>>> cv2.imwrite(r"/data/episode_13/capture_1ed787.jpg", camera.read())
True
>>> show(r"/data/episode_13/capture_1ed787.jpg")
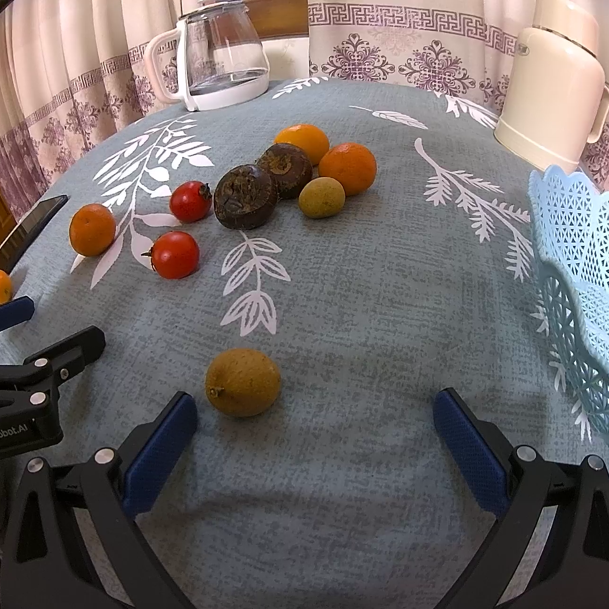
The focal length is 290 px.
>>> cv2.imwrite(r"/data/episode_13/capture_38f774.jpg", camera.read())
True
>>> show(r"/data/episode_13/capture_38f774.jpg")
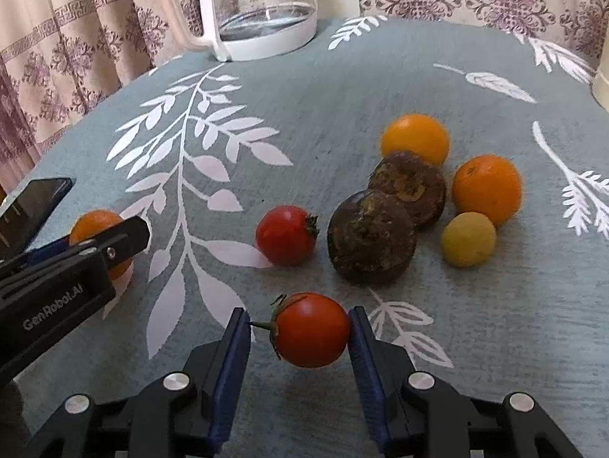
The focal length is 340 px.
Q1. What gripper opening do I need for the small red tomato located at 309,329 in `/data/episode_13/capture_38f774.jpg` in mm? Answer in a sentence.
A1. The estimated width of the small red tomato located at 309,329 in `/data/episode_13/capture_38f774.jpg` is 30 millimetres.

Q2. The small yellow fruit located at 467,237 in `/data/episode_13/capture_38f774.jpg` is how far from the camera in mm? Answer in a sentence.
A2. The image puts the small yellow fruit located at 467,237 in `/data/episode_13/capture_38f774.jpg` at a depth of 142 millimetres.

